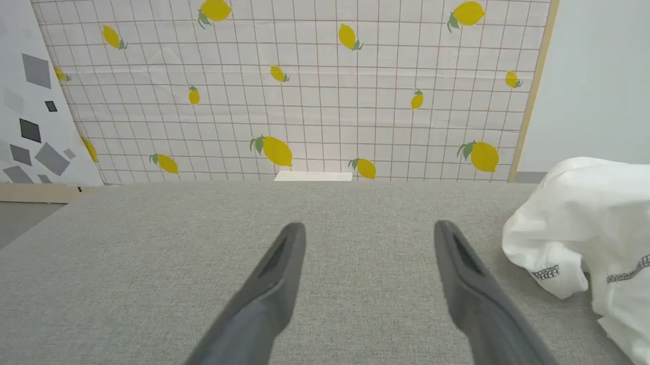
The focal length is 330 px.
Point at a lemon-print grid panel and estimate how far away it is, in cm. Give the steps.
Pixel: (305, 79)
Endpoints: (63, 83), (535, 79)
Span in pixels = sqrt((535 - 63)**2 + (83 - 79)**2) = 472 px
True span ~ 125.0 cm
Depth = focal length * true span / span in pixels = 330 * 125.0 / 472 = 87.4 cm
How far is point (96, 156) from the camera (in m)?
0.99
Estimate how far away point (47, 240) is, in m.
0.34
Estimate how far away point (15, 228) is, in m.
0.96
